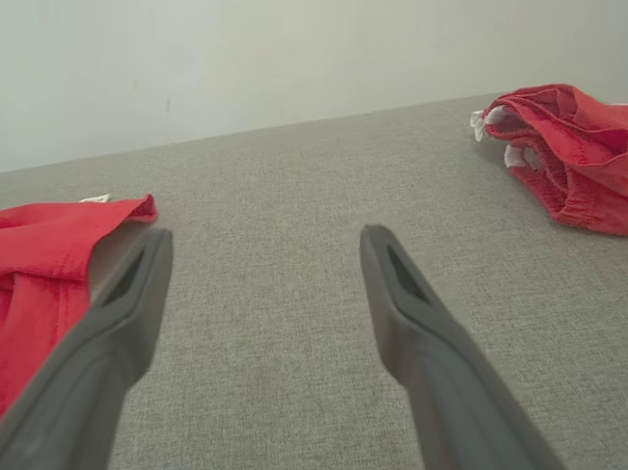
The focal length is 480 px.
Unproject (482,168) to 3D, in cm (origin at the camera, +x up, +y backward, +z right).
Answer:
(5.1, -35.4, 12.5)

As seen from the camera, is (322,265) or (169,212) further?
(169,212)

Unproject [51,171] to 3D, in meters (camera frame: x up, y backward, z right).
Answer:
(0.065, -0.455, -0.264)

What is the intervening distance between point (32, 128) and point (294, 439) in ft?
2.006

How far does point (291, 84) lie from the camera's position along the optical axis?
61.9cm

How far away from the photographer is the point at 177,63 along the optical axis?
1.939 feet

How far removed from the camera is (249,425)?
206 mm

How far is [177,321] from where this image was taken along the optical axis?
0.253m

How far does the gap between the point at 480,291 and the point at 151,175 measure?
289 mm

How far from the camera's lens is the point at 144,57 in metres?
0.583

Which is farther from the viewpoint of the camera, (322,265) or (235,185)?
(235,185)

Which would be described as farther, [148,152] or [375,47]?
[375,47]

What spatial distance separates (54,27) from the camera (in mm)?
556

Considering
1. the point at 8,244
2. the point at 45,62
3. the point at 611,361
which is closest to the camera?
the point at 611,361

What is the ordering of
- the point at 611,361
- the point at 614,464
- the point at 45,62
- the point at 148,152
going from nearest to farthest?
1. the point at 614,464
2. the point at 611,361
3. the point at 148,152
4. the point at 45,62

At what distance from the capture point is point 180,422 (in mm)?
209

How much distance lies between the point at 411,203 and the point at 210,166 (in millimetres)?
183

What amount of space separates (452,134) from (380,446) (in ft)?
0.973

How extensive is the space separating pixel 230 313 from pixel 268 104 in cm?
43.6

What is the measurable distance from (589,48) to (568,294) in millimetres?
526

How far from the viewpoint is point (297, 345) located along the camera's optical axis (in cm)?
23.6

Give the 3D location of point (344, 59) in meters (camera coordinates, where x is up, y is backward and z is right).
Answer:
(0.231, -0.608, 0.040)

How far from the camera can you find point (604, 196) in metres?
0.263
